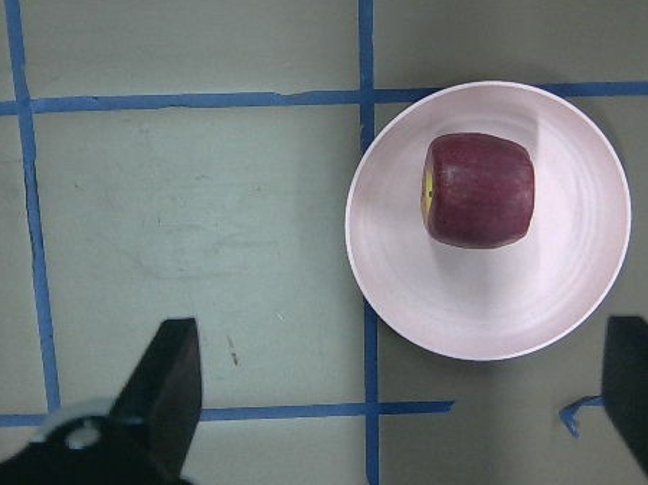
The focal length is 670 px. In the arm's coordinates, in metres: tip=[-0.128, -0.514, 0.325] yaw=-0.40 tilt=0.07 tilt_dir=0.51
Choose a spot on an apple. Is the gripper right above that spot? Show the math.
Apple: pixel (478, 192)
Where the gripper would land: (359, 164)
Error right in the image ≈ 0.070 m
Error up in the image ≈ -0.012 m
Image right, in the arm's axes = (cos(yaw), sin(yaw)) = (cos(-0.40), sin(-0.40)) = (0.921, -0.389)
Image up, in the arm's axes = (-sin(yaw), cos(yaw)) = (0.389, 0.921)
Move = error right · image right + error up · image up = 0.070 · (0.921, -0.389) + (-0.012) · (0.389, 0.921) = (0.060, -0.038) m
New position = tip + move = (-0.128, -0.514) + (0.060, -0.038) = (-0.068, -0.552) m
Distance to move = √(0.060² + (-0.038)²) = 0.071 m
Lined up (within 0.02 m)? 0.071 ≥ 0.02, so no
